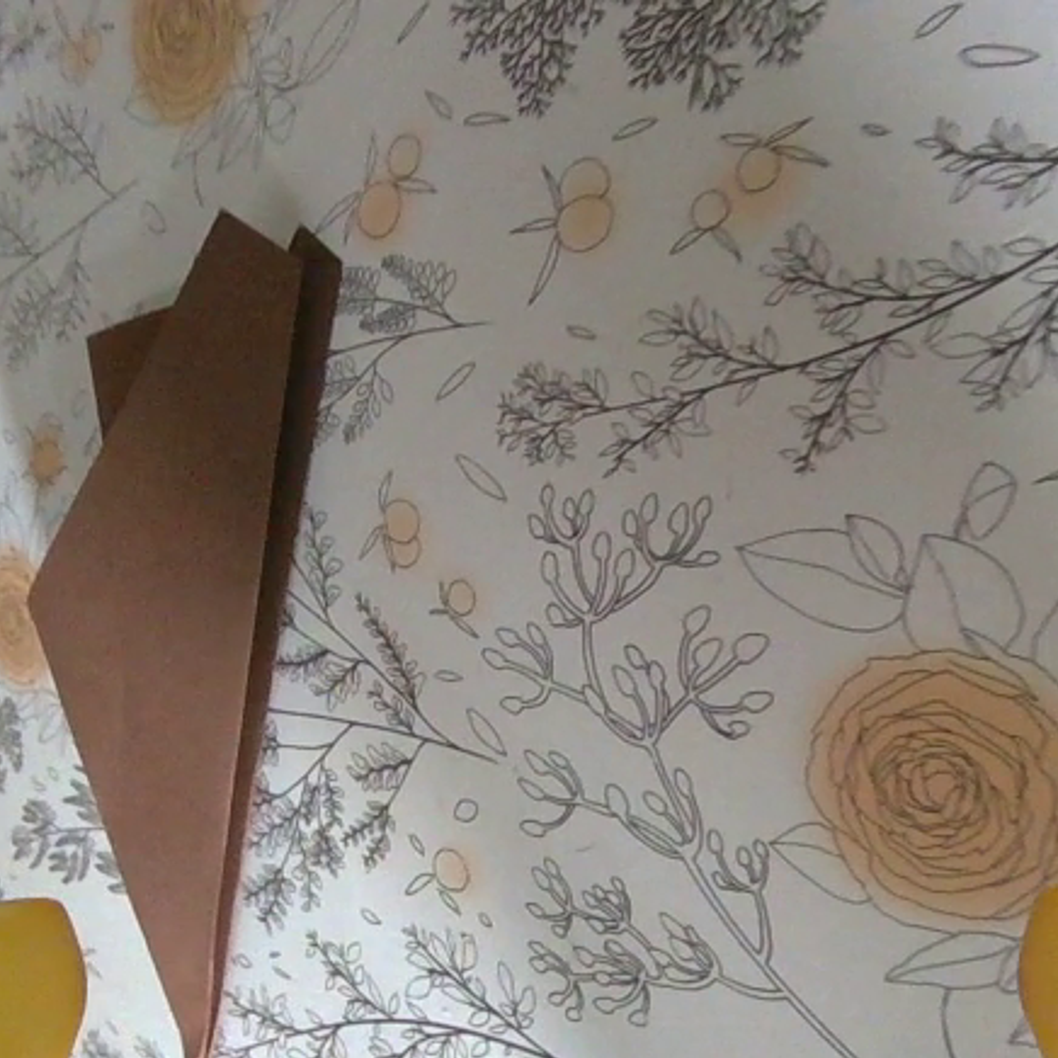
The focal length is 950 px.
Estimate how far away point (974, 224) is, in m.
0.123
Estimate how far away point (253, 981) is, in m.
0.230
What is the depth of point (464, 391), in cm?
17.5
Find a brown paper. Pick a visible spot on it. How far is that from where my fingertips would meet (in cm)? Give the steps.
Where the fingertips would meet: at (553, 942), depth ≈ 9.3 cm
Brown paper: at (158, 588), depth ≈ 20.8 cm
Forward = object depth - fingertip depth = 20.8 - 9.3 = 11.5 cm
Right of the fingertips ≈ -8.5 cm
Down from the fingertips ≈ -3.4 cm
Straight-line distance = sqrt(forward^2 + right^2 + down^2) = sqrt(11.5^2 + (-8.5)^2 + (-3.4)^2) = 14.7 cm
